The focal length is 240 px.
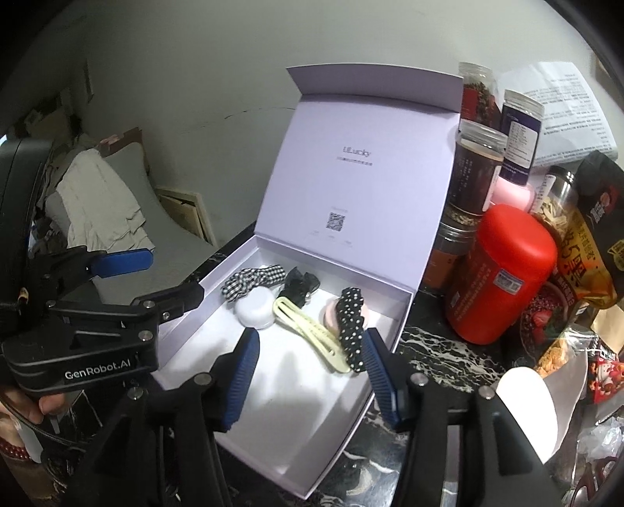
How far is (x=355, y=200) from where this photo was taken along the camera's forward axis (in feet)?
0.851

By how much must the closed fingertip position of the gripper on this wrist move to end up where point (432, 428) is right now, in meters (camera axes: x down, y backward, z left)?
(0.007, 0.080, -0.033)

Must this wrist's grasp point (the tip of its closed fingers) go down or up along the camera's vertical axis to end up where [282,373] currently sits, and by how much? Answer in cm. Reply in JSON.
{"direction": "down", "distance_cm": 7.4}

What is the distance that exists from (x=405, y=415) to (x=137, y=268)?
0.210 metres

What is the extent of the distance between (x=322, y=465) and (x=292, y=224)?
10.68 inches

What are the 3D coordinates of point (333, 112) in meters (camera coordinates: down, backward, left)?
(-0.208, -0.266, -0.031)

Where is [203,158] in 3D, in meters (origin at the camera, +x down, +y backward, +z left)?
(-0.356, -0.655, 0.338)

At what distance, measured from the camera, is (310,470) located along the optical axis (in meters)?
0.163

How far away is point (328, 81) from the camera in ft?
0.793

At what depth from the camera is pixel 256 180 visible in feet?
1.972

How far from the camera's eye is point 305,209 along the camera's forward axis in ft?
0.944

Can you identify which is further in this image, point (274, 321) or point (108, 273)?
point (274, 321)

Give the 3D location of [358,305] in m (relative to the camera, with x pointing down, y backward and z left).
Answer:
(0.037, -0.242, -0.050)

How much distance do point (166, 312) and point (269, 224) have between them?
0.703ft

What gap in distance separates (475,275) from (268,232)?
25.8 cm

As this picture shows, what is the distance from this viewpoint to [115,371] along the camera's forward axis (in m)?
0.071

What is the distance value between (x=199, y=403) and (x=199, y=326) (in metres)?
0.245

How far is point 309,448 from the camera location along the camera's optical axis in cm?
17.9

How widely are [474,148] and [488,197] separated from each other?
0.059 m

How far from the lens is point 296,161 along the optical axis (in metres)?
0.291

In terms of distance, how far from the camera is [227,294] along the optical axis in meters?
0.250

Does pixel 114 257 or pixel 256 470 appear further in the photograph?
pixel 256 470

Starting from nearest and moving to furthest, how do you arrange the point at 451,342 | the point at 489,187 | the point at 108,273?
the point at 108,273, the point at 489,187, the point at 451,342

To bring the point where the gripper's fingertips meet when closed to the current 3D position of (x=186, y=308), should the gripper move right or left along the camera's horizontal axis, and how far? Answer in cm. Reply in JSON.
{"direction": "left", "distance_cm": 7.9}

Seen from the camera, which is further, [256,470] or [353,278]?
[353,278]

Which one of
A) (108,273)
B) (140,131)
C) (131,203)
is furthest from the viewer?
(140,131)

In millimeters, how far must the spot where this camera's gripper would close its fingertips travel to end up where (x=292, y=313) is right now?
129
